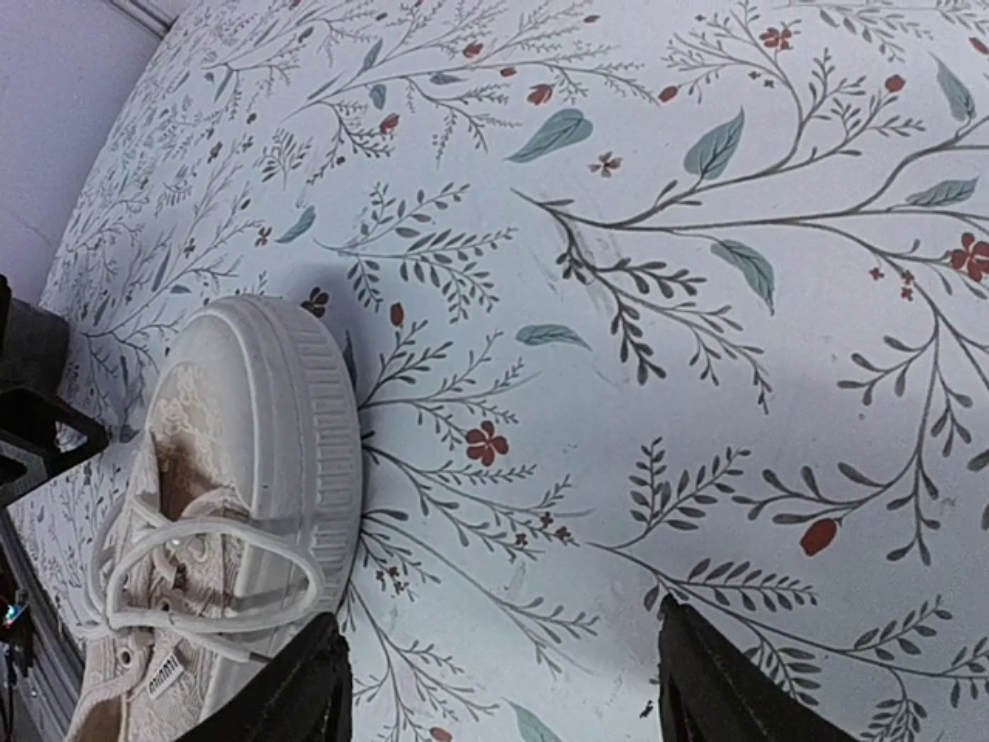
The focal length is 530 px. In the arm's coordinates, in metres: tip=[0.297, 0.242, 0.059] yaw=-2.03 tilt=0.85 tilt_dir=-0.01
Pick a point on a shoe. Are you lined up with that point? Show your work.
Shoe: pixel (227, 541)
Going straight down, the gripper lands at: (586, 601)
Offset right in the picture: about -0.097 m
Offset up in the picture: about 0.016 m
Picture right, in the arm's axes = (cos(yaw), sin(yaw)) = (cos(-2.03), sin(-2.03)) = (-0.443, -0.896)
Picture up, in the arm's axes = (-sin(yaw), cos(yaw)) = (0.896, -0.443)
Move = offset right * picture right + offset up * picture up = -0.097 * (-0.443, -0.896) + 0.016 * (0.896, -0.443) = (0.057, 0.080) m
New position = tip + move = (0.297, 0.242) + (0.057, 0.080) = (0.354, 0.322) m
Distance to move = sqrt(0.057^2 + 0.080^2) = 0.098 m
Lined up (within 0.02 m)? 0.098 >= 0.02, so no
